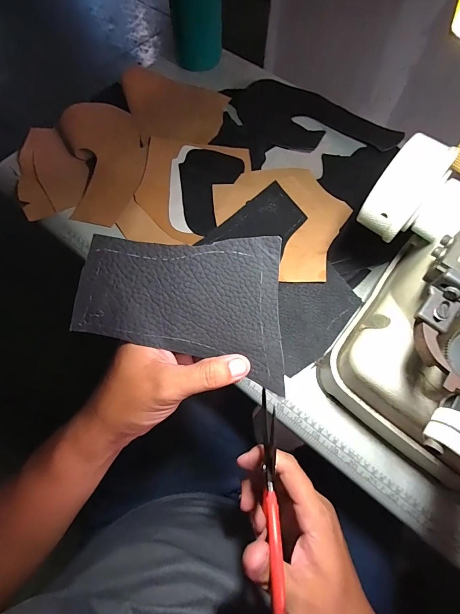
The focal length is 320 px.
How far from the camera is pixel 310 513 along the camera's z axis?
10.66 inches

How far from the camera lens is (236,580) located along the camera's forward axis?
293 mm

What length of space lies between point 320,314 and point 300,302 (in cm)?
3.1

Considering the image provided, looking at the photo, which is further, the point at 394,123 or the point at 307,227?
the point at 394,123

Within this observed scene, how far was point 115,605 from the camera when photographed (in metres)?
0.257

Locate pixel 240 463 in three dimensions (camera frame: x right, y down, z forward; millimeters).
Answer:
(10, 142, 294)

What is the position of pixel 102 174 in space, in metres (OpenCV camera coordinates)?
(-0.193, -0.200, 0.489)

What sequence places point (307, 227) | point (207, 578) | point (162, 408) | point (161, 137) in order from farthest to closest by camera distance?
1. point (161, 137)
2. point (307, 227)
3. point (207, 578)
4. point (162, 408)

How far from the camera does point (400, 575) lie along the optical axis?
36.03 inches

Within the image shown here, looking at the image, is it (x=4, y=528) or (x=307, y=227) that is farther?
(x=307, y=227)

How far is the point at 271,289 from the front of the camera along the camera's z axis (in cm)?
26.0

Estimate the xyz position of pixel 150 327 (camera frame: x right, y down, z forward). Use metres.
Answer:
(-0.063, 0.016, 0.256)

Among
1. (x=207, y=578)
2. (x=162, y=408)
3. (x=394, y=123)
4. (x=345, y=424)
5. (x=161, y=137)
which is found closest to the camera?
(x=162, y=408)

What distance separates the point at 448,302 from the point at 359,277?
0.224 m

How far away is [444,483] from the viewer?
34.0cm

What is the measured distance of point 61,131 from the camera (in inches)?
20.69

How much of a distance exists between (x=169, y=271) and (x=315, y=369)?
231 mm

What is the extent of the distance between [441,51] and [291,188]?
821mm

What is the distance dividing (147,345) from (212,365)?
0.180 feet

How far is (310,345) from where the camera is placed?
409mm

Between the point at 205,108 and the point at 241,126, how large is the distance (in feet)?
0.245

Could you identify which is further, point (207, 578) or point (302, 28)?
point (302, 28)

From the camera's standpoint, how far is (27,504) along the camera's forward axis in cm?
26.3
